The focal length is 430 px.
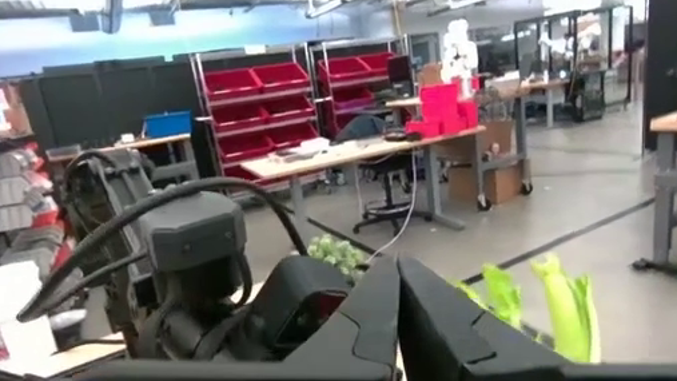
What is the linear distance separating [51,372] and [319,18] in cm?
525.0

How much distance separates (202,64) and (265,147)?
1.013 meters

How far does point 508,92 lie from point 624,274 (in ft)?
5.846

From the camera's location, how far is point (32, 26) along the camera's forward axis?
4.524 m

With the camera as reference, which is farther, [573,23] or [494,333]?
[573,23]

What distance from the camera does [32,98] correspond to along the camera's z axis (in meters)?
3.840

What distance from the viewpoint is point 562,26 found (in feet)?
17.955

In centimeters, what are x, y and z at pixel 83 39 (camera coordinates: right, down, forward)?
(-271.5, -160.6, 467.0)

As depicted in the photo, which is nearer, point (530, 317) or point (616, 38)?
point (530, 317)

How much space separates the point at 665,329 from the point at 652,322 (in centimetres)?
5.9

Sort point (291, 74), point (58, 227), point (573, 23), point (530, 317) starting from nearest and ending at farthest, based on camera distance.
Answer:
point (530, 317) < point (58, 227) < point (291, 74) < point (573, 23)

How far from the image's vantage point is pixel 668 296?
6.731ft

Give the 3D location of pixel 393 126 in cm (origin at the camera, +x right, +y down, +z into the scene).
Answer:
(45.3, -52.7, 356.0)

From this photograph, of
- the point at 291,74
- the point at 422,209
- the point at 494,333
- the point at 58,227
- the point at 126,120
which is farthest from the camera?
the point at 291,74

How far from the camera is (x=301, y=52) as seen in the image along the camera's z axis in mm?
4802

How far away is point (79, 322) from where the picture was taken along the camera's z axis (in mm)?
2596

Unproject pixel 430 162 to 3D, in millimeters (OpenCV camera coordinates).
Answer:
(733, -222, 3416)

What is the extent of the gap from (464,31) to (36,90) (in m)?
3.676

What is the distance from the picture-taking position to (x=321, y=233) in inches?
146.05

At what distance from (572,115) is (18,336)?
248.92 inches

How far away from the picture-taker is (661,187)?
7.371ft

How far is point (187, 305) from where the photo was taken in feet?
0.904

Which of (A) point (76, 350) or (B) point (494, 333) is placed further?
(A) point (76, 350)
